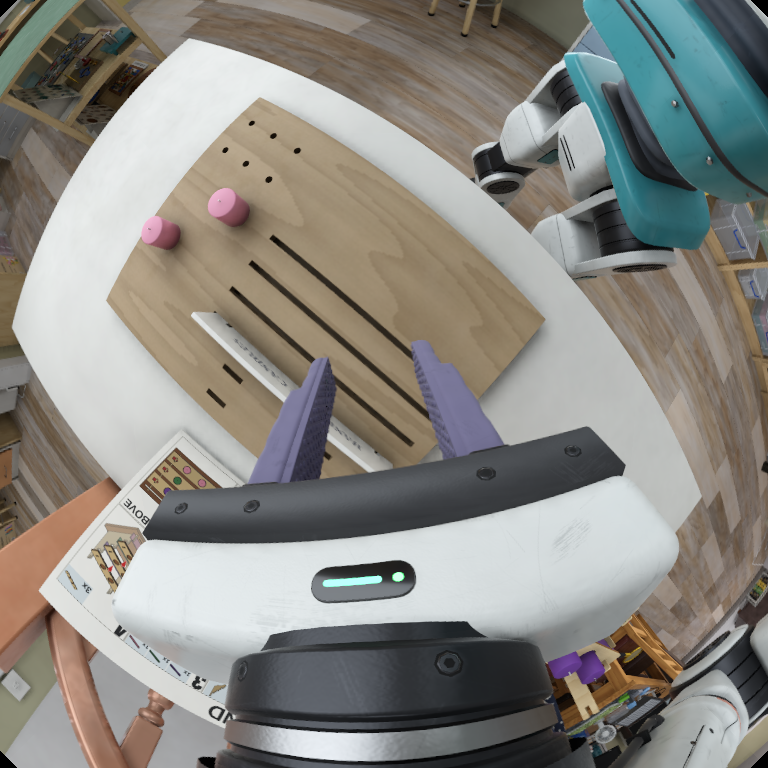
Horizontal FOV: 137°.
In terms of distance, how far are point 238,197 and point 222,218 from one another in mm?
29

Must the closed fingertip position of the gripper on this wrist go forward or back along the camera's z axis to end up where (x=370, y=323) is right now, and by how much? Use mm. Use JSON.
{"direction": "forward", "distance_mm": 149}

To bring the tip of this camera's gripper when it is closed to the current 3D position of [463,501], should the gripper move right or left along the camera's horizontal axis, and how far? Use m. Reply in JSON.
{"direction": "right", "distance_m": 0.024}

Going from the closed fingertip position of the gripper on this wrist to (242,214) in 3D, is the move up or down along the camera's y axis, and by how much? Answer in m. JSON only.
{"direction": "up", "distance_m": 0.180}

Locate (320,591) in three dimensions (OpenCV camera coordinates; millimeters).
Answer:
(-11, 37, 48)

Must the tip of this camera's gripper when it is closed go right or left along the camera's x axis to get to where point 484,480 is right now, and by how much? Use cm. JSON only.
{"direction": "right", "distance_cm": 3.0}

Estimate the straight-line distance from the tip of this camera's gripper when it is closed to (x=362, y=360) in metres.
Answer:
0.158

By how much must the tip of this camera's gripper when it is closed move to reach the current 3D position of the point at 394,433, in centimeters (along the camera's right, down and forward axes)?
(1.9, 6.9, 15.9)

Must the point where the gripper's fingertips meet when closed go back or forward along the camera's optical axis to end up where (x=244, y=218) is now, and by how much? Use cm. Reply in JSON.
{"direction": "forward", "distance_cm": 10.5}

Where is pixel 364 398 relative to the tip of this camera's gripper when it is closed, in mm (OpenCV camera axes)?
(-15, 28, 149)

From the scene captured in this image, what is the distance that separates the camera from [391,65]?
931 millimetres

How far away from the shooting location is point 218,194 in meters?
0.273

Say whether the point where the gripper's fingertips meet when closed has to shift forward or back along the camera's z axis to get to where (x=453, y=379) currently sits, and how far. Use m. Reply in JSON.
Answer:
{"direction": "back", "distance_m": 0.066}

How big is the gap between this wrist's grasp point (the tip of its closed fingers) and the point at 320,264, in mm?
183

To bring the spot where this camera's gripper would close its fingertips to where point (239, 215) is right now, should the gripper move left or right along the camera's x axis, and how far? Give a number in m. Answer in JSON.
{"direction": "left", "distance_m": 0.155}

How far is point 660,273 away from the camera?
3.598 ft

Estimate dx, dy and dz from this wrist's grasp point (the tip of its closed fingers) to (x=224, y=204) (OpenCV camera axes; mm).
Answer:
(-163, -180, 67)

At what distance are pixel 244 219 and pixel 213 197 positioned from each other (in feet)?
0.159

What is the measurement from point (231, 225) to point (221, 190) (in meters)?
0.047

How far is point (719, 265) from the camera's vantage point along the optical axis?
1.051 meters
